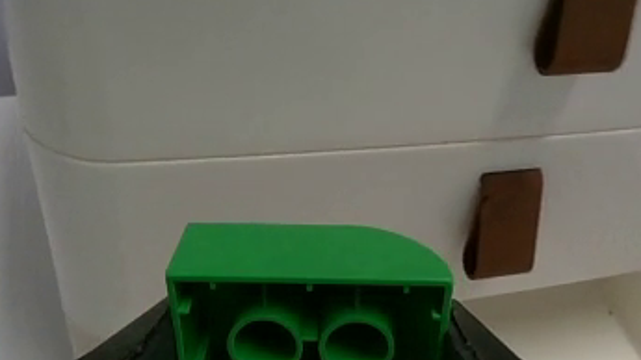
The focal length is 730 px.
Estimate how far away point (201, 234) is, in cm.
13.2
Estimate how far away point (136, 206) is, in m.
0.192
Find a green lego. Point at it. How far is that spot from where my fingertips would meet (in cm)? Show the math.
Where the fingertips would meet: pixel (313, 316), depth ≈ 14.9 cm
Green lego: pixel (303, 321), depth ≈ 12.9 cm
Forward = object depth − fingertip depth = 12.9 − 14.9 = -2.0 cm
Right of the fingertips ≈ -0.1 cm
Down from the fingertips ≈ -0.1 cm
Total distance = √(forward² + right² + down²) = √((-2.0)² + (-0.1)² + (-0.1)²) = 2.0 cm
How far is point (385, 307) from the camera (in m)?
0.128
